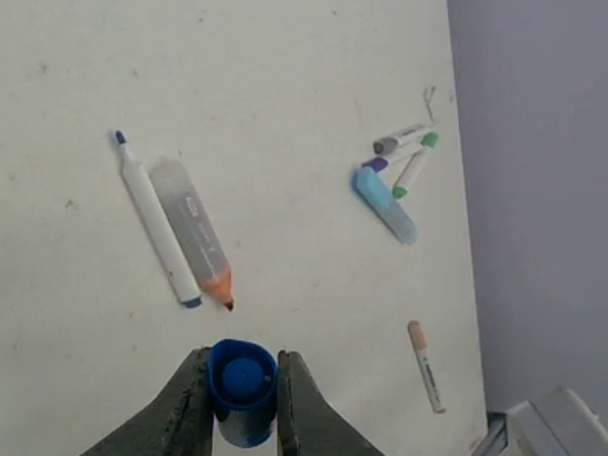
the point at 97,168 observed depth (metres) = 0.317
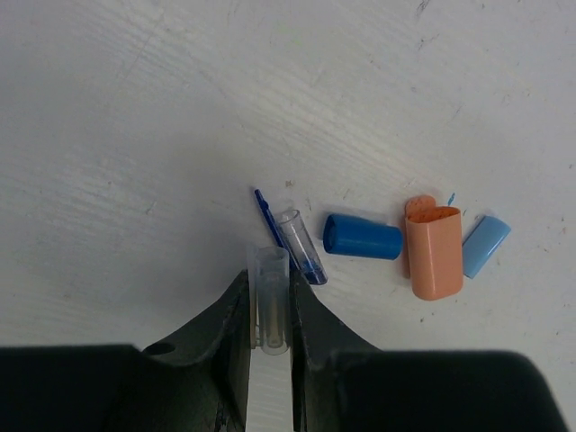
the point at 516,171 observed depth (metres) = 0.164
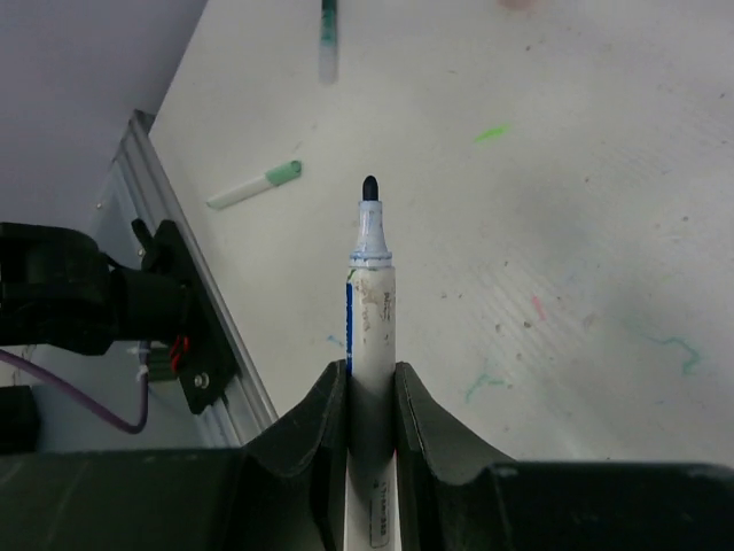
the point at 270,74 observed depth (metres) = 0.385
